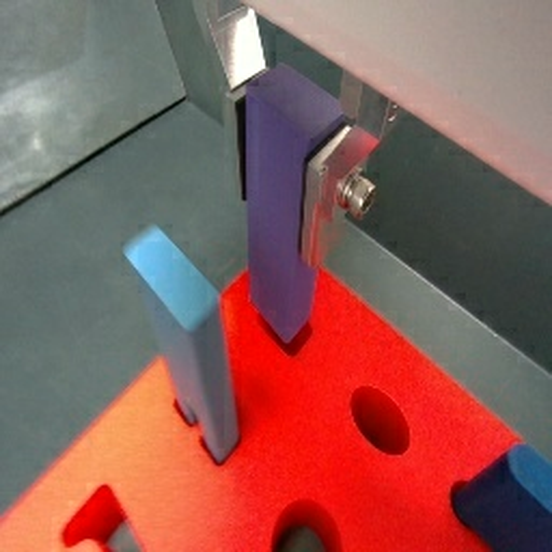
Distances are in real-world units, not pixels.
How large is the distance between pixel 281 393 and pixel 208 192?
221mm

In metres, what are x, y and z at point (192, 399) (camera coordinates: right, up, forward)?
(-0.037, -0.045, 0.161)

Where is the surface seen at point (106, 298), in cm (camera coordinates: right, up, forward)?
(-14.9, -1.6, 30.5)

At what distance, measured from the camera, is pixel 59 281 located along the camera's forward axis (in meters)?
0.315

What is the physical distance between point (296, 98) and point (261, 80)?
17mm

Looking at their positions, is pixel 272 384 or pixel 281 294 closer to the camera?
pixel 281 294

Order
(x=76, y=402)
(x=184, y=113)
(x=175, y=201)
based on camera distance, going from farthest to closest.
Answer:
(x=184, y=113), (x=175, y=201), (x=76, y=402)

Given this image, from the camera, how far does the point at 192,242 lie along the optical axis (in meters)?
0.338

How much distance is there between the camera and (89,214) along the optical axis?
1.177 feet

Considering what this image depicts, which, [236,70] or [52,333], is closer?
[236,70]

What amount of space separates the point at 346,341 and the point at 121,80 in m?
0.382

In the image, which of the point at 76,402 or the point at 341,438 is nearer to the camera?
the point at 341,438

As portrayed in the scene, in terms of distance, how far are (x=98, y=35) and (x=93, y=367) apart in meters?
0.322

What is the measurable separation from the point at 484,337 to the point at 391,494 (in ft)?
0.537

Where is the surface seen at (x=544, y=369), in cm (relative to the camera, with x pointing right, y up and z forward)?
(22.1, -5.7, 26.8)

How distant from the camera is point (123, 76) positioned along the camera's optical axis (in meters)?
0.427

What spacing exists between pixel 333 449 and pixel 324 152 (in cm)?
12.9

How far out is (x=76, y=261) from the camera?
1.071 ft

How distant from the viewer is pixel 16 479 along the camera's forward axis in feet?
0.756

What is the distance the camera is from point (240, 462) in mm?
188

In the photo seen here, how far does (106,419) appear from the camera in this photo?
0.200 m

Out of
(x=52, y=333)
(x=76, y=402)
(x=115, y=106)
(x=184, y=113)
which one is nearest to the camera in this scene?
(x=76, y=402)

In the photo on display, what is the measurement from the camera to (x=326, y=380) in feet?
0.695
